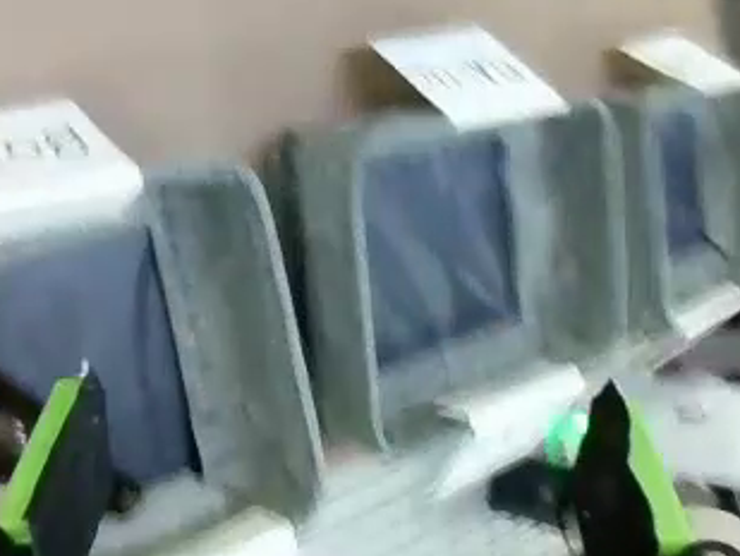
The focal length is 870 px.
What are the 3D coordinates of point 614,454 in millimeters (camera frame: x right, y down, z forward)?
(38, 27, 129)

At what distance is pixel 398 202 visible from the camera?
67.1 centimetres

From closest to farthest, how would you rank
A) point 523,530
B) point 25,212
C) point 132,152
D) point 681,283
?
point 25,212, point 132,152, point 681,283, point 523,530

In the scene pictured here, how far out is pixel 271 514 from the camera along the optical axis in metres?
0.52

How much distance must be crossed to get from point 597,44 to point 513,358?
13.41 inches

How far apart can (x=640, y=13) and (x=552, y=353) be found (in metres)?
0.41

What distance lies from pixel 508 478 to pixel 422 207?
0.42m

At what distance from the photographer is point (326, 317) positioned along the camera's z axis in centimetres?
56.9

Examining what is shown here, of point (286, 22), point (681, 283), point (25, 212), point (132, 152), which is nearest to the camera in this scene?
point (25, 212)

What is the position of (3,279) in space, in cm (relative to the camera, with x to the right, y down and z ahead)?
(-21.2, 0.3, 47.5)

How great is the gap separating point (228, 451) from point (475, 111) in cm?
28.4

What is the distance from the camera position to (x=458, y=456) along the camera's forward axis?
638 mm

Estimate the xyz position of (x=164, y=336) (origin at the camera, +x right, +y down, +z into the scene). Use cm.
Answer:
(-13.1, 3.9, 54.7)

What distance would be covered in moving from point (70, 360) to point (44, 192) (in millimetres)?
135

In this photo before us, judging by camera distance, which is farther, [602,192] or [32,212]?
[602,192]

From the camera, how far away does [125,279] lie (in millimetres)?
529

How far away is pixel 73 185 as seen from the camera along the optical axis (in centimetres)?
42.2

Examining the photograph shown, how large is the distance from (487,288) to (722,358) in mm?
1597

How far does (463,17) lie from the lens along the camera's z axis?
2.359 ft

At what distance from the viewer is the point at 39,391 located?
0.49 meters

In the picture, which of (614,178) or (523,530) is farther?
(523,530)

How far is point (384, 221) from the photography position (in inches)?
26.04

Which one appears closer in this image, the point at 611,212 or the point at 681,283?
the point at 611,212
